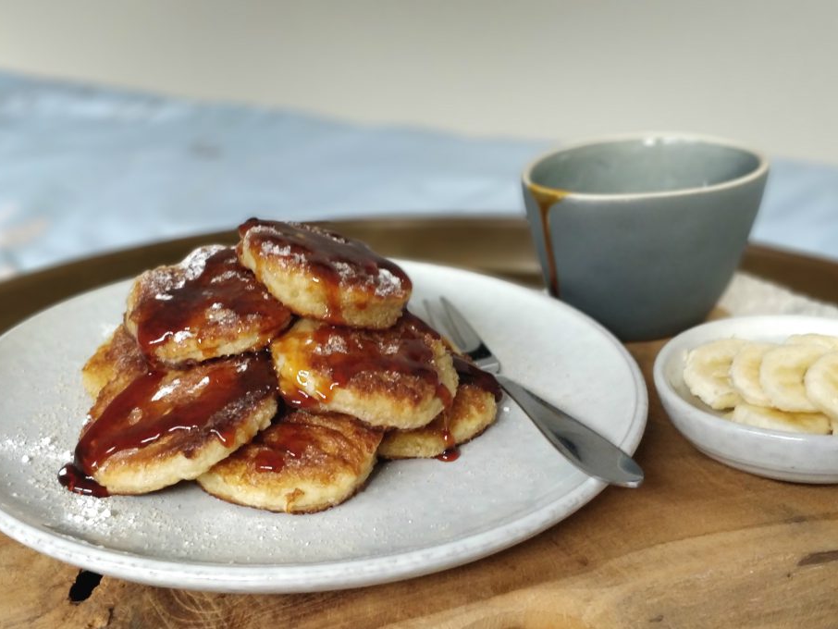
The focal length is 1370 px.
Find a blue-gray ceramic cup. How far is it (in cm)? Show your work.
Location: (644, 226)
Endpoints: (535, 248), (760, 204)
Size in pixels = √((760 − 535)² + (248 − 204)²) = 229 px
Physical size ≈ 9.7 cm
Distance from the camera = focal length × physical size ÷ size in pixels = 1370 × 9.7 ÷ 229 = 58.0 cm
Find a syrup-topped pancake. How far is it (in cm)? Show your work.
Location: (175, 424)
Endpoints: (74, 465), (272, 380)
Size in pixels = √((272 − 74)² + (465 − 380)²) = 215 px
Physical size ≈ 7.0 cm
Distance from the camera = focal length × physical size ÷ size in pixels = 1370 × 7.0 ÷ 215 = 44.6 cm
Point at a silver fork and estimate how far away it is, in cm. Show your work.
Location: (539, 409)
Endpoints: (422, 303), (636, 486)
Size in pixels = √((636 − 422)² + (486 − 303)²) = 282 px
Physical size ≈ 9.5 cm
Distance from the camera = focal length × physical size ÷ size in pixels = 1370 × 9.5 ÷ 282 = 46.2 cm
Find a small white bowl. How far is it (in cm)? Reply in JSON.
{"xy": [797, 446], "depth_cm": 44.4}
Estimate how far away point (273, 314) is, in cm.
46.7
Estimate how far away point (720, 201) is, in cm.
55.7
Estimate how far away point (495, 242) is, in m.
0.770
